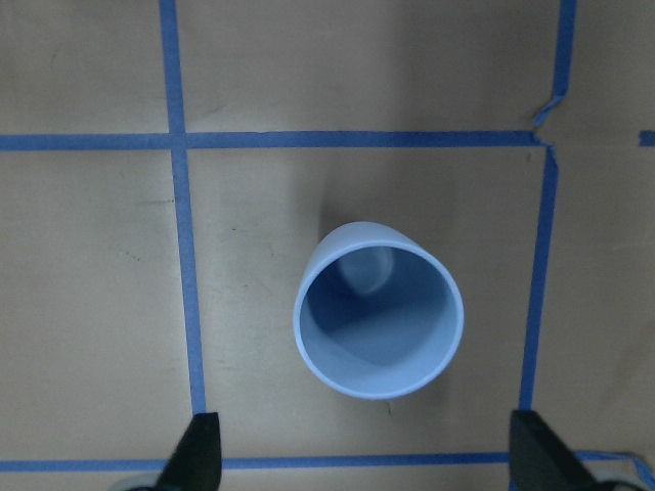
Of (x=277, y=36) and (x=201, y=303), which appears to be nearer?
(x=277, y=36)

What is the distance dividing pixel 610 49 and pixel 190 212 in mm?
282

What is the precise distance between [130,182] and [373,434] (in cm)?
24.8

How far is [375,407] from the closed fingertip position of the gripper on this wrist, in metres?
0.201

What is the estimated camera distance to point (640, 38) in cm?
28.8

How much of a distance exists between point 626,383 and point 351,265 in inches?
8.88

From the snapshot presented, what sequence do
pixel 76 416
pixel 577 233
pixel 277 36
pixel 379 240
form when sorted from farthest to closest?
pixel 76 416
pixel 577 233
pixel 277 36
pixel 379 240

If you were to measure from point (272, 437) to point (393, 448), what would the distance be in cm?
9.2

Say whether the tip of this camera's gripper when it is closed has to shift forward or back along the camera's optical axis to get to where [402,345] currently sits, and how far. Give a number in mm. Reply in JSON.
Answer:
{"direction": "forward", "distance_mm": 107}

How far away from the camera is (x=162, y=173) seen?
30.2 centimetres

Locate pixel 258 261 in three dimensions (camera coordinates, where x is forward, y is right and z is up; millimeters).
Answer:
(319, -50, -11)

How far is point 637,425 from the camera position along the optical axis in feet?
1.179

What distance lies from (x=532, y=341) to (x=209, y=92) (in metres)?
0.277

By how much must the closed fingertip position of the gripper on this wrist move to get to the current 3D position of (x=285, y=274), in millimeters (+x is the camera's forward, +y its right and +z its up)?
(162, -44, 38)

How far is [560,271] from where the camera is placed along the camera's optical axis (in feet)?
1.069

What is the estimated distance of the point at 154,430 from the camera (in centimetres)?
35.0

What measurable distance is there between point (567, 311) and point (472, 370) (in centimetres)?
7.9

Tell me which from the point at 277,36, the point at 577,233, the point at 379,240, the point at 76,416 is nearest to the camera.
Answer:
the point at 379,240

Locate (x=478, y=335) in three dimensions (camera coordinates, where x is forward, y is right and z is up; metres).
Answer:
(0.337, 0.104, -0.064)

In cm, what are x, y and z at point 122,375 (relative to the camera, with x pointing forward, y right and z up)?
(33.8, -15.0, -9.4)

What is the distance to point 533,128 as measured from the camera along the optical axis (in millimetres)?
300

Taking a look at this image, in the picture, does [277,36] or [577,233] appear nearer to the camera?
[277,36]

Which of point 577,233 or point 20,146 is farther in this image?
point 577,233

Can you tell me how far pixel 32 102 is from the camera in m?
0.288

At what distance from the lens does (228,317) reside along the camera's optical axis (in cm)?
32.9

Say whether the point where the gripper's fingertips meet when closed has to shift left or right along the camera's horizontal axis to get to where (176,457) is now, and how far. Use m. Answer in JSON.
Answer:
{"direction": "left", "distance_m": 0.050}

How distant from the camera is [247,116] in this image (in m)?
0.294
